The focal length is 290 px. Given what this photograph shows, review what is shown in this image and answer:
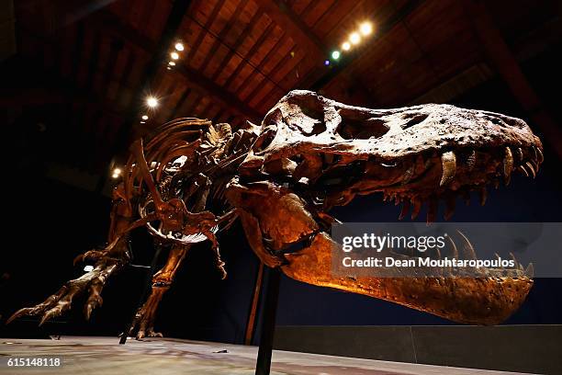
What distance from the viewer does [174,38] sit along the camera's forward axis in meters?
4.22

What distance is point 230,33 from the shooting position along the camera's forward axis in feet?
13.8

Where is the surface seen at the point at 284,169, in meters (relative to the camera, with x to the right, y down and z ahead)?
(0.02, -0.11, 1.80)

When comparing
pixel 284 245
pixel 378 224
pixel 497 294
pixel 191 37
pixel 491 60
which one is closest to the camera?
pixel 497 294

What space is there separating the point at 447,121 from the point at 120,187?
4.20 m

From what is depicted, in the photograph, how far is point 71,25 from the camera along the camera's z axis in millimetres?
4379

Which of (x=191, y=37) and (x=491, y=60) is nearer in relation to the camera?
(x=491, y=60)

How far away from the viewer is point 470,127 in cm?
123

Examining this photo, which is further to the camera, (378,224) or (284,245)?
(378,224)

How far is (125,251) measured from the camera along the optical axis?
12.9ft

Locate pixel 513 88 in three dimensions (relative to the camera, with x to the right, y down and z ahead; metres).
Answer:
(2.81, -1.19, 3.53)

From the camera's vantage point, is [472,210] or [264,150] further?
[472,210]

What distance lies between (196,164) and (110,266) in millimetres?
1709

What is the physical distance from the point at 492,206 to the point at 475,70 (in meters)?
1.93

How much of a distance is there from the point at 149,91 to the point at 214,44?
161 centimetres

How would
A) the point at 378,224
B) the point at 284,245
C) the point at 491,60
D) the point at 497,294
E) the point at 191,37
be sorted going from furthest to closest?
the point at 191,37 > the point at 491,60 > the point at 378,224 > the point at 284,245 > the point at 497,294

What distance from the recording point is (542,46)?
3584 millimetres

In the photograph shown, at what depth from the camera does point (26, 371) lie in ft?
4.46

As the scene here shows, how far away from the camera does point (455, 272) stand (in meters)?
1.21

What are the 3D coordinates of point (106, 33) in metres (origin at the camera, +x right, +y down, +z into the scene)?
(-2.59, -2.29, 4.36)

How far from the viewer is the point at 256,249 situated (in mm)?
1773

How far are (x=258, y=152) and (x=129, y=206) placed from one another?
8.37ft

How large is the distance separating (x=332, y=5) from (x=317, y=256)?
352cm
